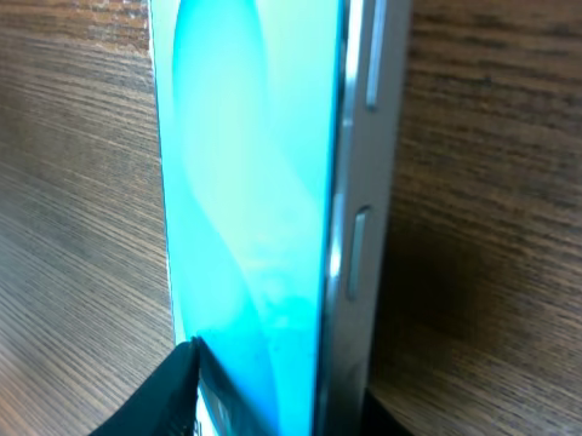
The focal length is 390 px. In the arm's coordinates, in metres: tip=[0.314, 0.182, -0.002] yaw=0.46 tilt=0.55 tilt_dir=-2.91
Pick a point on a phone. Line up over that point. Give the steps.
Phone: pixel (278, 72)
Spot straight below the gripper: (253, 361)
Error right in the picture ≈ 0.012 m
Error up in the picture ≈ 0.064 m
Picture right, in the arm's axes = (cos(yaw), sin(yaw)) = (cos(0.46), sin(0.46)) = (0.896, 0.444)
Picture up, in the arm's axes = (-sin(yaw), cos(yaw)) = (-0.444, 0.896)
Move = error right * picture right + error up * picture up = 0.012 * (0.896, 0.444) + 0.064 * (-0.444, 0.896) = (-0.018, 0.063) m
Goal = tip + move = (0.314, 0.182) + (-0.018, 0.063) = (0.296, 0.245) m
Distance to move = sqrt((-0.018)^2 + 0.063^2) = 0.066 m
Already lined up (within 0.02 m)? 0.066 >= 0.02, so no
